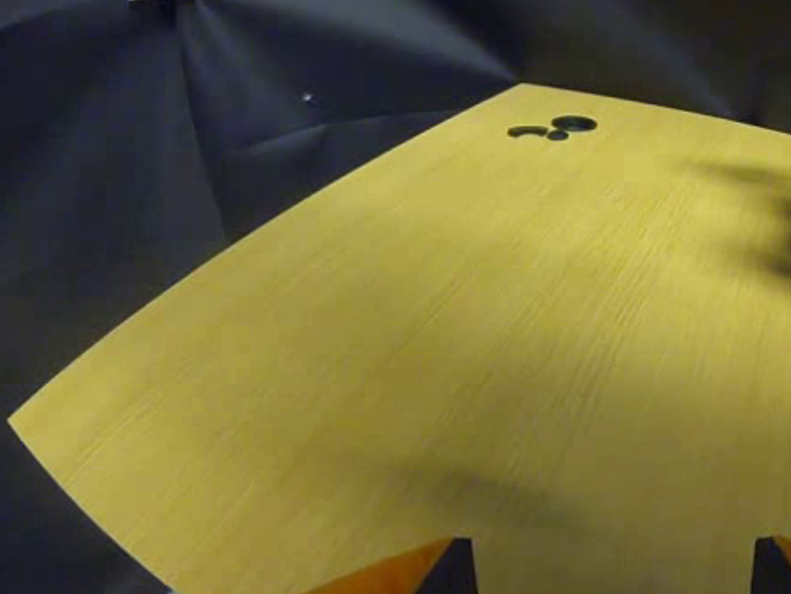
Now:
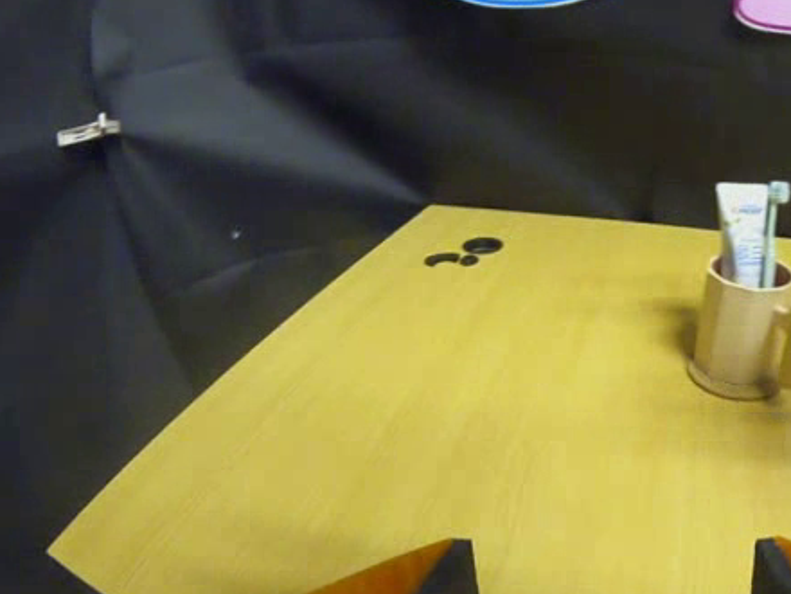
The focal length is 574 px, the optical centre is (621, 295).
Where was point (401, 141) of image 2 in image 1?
[498, 15]
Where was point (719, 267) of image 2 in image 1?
out of view
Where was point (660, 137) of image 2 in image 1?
[782, 35]
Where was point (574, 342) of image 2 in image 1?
[668, 233]
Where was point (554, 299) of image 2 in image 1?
[650, 187]
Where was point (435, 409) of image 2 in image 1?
[493, 285]
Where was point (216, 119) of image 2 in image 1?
out of view
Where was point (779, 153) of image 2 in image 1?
out of view
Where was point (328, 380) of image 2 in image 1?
[374, 244]
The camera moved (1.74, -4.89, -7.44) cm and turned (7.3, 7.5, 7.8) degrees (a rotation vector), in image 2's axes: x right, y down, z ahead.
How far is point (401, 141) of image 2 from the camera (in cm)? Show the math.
Same point in image 1: (498, 15)
Lens distortion: too large to triangulate
Depth by eye ≈ 72.2 cm
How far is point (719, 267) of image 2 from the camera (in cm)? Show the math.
Same point in image 1: out of view, so can't triangulate
Depth by eye ≈ 50.2 cm
